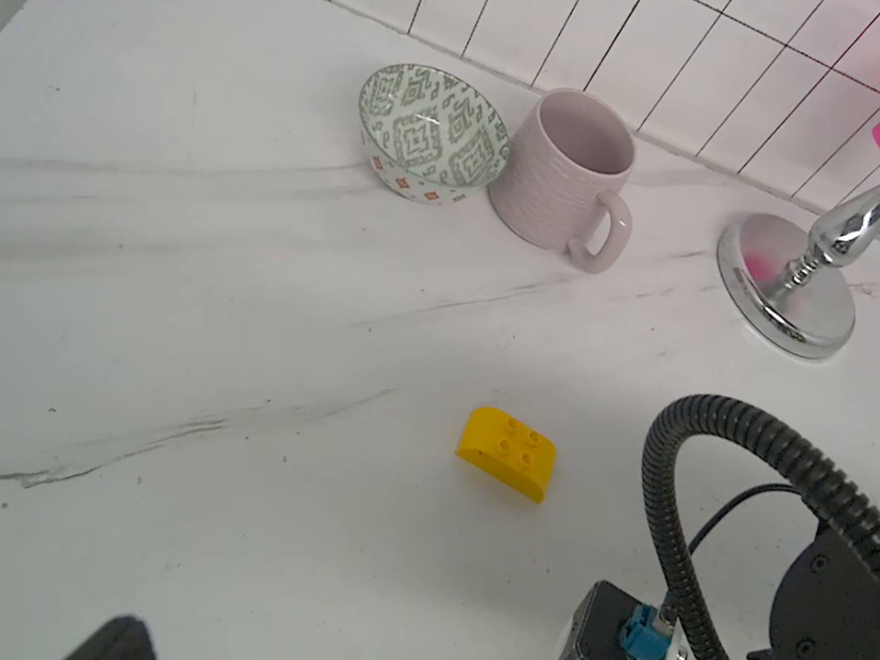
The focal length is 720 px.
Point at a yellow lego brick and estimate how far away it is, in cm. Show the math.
Location: (501, 443)
Opposite edges: (467, 425), (549, 474)
Size in the image = sqrt((549 - 467)^2 + (474 - 425)^2) = 96 px
True size: about 6.0 cm
Depth = focal length * true size / size in the image = 720 * 6.0 / 96 = 45.0 cm
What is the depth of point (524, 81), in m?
0.70
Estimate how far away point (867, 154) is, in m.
0.76
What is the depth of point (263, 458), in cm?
39.6
